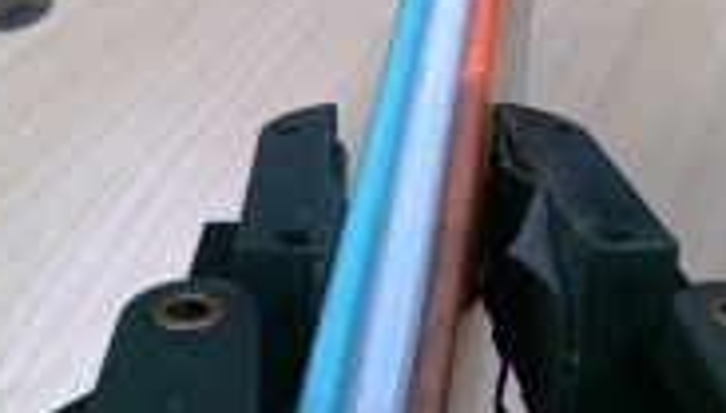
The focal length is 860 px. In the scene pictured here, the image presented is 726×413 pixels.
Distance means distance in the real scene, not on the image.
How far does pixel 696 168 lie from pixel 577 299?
0.377 m

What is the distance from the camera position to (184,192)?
40.8 centimetres

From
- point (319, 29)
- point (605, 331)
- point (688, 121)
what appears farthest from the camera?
point (319, 29)

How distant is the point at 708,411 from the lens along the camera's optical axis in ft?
0.216

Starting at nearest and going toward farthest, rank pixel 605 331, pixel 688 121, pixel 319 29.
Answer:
pixel 605 331
pixel 688 121
pixel 319 29

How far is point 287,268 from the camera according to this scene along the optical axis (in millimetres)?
80

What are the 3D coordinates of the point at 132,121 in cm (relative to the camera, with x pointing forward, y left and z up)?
(43.7, 11.8, 4.4)

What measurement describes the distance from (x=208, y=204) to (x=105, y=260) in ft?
0.174

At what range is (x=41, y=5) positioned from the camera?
0.501m

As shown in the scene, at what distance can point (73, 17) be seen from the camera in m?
0.492

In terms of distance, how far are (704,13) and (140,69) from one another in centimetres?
32.6

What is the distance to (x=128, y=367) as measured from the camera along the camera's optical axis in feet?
0.220

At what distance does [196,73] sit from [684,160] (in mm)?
255

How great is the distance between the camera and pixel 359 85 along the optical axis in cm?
45.7

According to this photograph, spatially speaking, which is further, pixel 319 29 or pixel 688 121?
pixel 319 29

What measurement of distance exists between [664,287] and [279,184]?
39 millimetres

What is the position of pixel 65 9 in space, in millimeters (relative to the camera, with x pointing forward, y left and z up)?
(496, 176, 116)

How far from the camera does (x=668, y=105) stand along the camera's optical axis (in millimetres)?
453

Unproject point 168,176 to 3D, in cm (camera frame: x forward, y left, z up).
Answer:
(41.4, 9.4, 1.5)

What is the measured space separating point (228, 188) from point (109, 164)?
0.203 ft

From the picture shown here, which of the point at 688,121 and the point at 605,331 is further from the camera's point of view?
the point at 688,121

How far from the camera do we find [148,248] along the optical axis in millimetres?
387
